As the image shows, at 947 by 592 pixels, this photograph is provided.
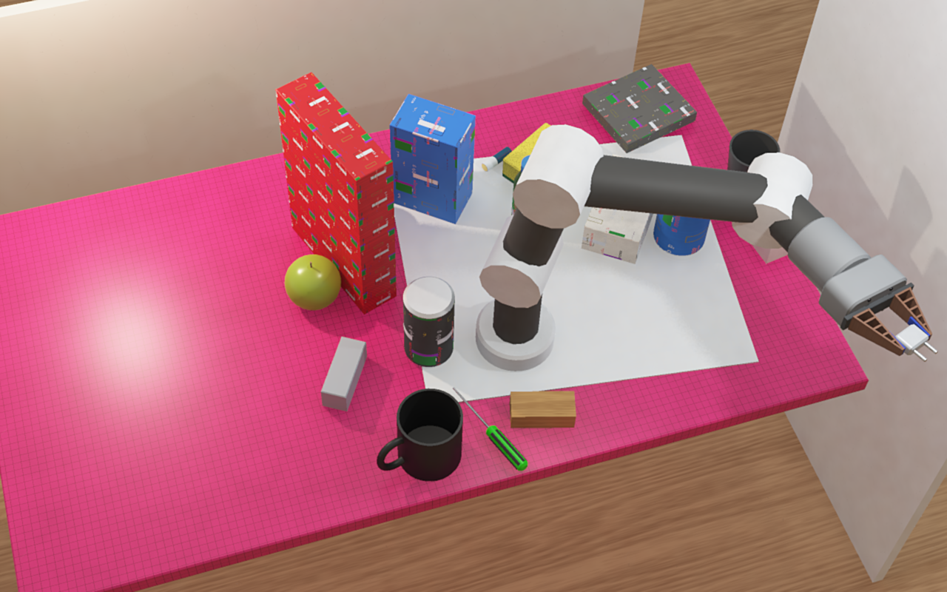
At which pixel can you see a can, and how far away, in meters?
(428, 321), 1.834 meters

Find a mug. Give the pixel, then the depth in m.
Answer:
(426,426), 1.872 m

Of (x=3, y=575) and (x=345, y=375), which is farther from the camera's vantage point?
(x=3, y=575)

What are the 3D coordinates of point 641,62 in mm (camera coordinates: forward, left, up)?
(3336, -387, 537)

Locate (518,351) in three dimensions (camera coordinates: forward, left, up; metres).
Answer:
(1.903, -0.059, -0.072)

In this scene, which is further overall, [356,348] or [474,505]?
[474,505]

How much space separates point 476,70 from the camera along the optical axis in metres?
2.434

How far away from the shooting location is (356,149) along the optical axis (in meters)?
1.773

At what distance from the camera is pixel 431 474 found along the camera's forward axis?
1.815 m

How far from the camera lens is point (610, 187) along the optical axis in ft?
5.438

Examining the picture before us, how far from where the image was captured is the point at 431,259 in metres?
2.031

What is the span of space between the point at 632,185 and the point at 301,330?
535 mm

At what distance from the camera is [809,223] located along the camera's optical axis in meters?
1.731

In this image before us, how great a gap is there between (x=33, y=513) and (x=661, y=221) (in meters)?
0.912

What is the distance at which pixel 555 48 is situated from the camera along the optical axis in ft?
8.044

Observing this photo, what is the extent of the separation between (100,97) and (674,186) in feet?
3.198

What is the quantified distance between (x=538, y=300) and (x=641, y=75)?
0.532m

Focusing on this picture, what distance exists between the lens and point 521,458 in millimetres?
1830

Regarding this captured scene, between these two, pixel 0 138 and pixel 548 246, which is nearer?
pixel 548 246
